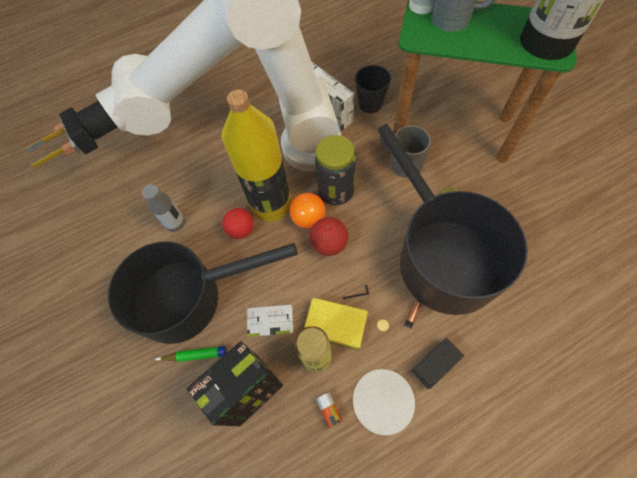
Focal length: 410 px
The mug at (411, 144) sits ninety centimetres from the camera.
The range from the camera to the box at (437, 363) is sixty-nine centimetres.
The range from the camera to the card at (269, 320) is seventy-seven centimetres.
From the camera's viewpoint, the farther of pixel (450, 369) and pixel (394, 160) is pixel (394, 160).
